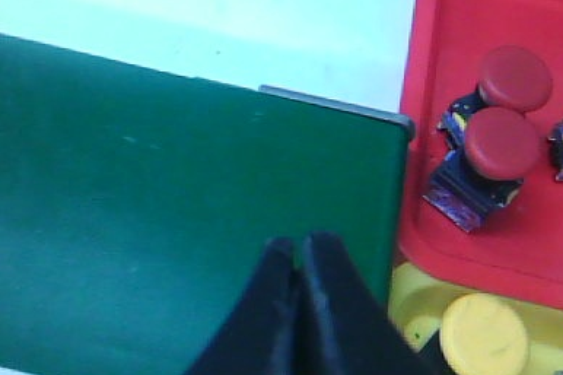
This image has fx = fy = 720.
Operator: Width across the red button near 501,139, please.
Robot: 3.6 cm.
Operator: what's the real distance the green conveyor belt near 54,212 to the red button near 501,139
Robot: 20.7 cm.
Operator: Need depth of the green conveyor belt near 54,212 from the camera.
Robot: 31.2 cm.
